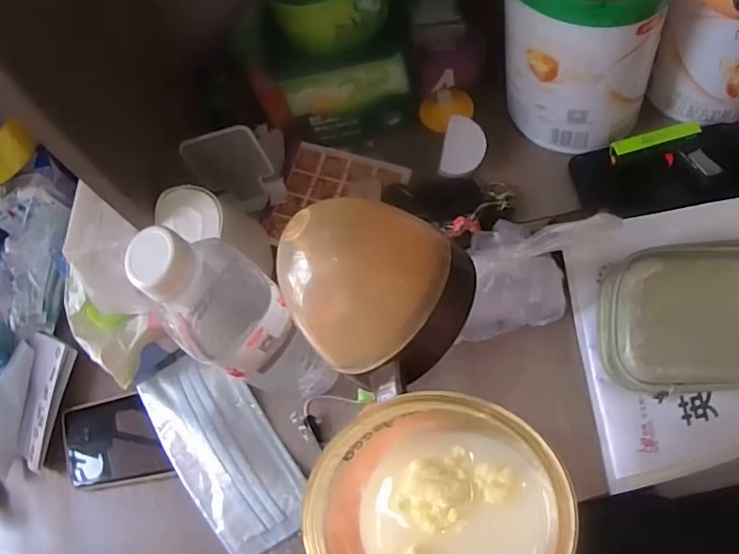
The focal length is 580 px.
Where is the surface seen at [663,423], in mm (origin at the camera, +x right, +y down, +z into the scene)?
(208, 114, 376)

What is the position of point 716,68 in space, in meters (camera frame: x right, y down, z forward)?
(0.272, -0.162, 0.377)

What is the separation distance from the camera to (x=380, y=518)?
188 mm

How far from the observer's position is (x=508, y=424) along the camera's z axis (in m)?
0.15

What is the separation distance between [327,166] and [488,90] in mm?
159

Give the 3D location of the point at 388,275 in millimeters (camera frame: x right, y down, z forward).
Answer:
(8, -1, 238)

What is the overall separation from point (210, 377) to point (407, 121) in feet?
0.92

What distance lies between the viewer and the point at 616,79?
0.38m

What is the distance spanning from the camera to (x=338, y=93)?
18.06 inches

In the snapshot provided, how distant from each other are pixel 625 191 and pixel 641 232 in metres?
0.05

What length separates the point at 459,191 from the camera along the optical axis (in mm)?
475

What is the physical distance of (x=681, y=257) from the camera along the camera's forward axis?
350mm

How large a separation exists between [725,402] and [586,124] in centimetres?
24.9

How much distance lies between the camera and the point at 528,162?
481mm

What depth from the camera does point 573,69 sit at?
374 mm

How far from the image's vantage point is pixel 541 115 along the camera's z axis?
441 millimetres
